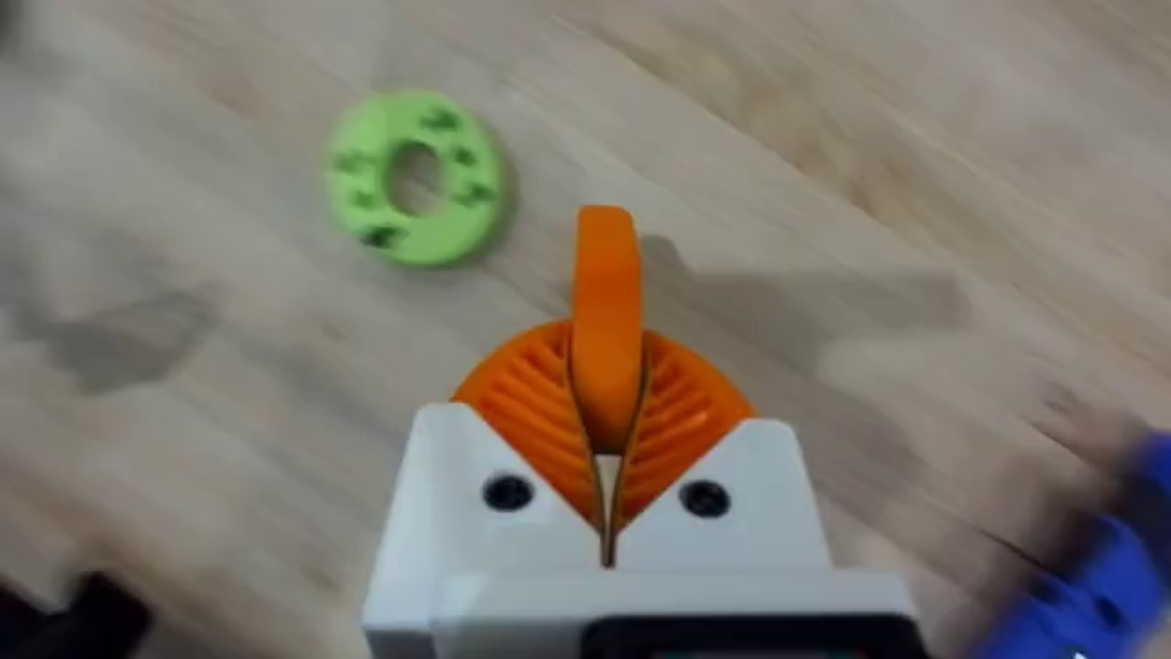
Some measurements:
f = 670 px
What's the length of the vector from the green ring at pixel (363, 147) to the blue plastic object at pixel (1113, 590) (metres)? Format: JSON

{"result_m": 0.420}

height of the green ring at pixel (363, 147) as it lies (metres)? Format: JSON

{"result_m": 0.022}

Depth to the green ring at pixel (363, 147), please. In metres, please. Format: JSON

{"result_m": 0.339}

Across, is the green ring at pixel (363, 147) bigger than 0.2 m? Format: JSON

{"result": false}

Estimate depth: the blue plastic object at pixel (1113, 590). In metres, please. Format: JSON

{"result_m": 0.313}

